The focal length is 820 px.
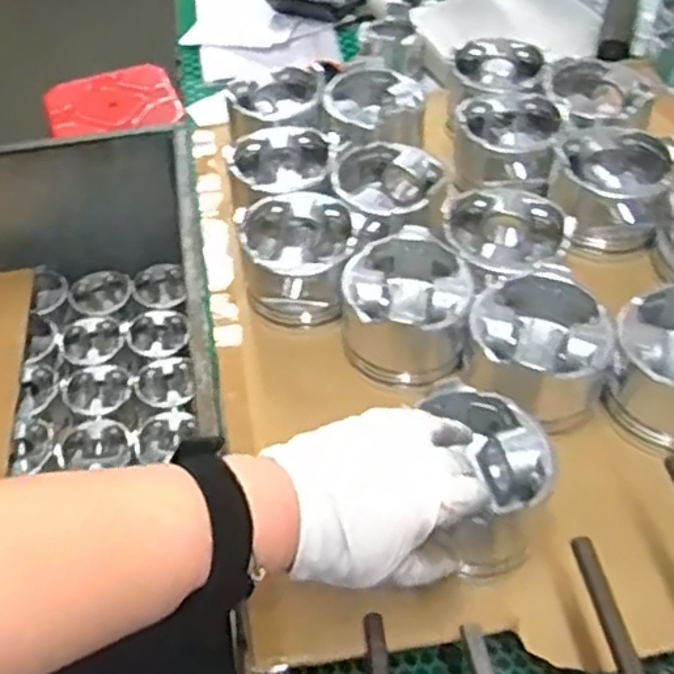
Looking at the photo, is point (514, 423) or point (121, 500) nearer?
point (121, 500)

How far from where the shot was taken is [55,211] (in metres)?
1.37

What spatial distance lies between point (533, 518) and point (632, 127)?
406 mm

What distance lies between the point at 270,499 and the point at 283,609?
0.16 meters

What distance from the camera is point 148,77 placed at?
192.2 centimetres

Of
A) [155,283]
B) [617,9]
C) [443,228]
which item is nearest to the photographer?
[443,228]

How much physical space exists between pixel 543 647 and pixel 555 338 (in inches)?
9.12

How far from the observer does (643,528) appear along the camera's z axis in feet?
1.99

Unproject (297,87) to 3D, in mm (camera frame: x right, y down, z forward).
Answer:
(-44, -280, 904)

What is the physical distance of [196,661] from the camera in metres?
1.18

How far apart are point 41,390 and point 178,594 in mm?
962

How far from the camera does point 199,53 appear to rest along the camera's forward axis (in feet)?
3.95

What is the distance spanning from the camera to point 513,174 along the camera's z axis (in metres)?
0.81

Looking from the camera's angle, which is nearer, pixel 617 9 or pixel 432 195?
pixel 432 195

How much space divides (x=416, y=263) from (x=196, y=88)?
0.64 metres

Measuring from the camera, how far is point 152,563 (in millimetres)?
370

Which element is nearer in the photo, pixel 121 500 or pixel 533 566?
pixel 121 500

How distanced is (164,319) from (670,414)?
92.0 cm

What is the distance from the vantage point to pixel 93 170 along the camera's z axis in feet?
4.40

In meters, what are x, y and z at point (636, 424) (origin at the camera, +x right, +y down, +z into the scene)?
(0.228, 0.066, 0.661)

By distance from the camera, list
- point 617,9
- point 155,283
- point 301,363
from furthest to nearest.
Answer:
point 155,283 → point 617,9 → point 301,363

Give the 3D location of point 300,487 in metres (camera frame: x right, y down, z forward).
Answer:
(-0.020, 0.078, 0.438)

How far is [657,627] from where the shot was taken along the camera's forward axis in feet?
1.82
